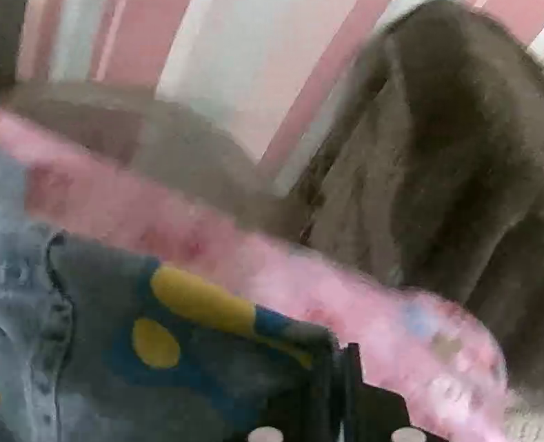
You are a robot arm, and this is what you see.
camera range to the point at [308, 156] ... 80.3cm.
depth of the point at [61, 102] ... 63.4cm.
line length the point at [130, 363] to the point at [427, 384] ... 21.2cm.
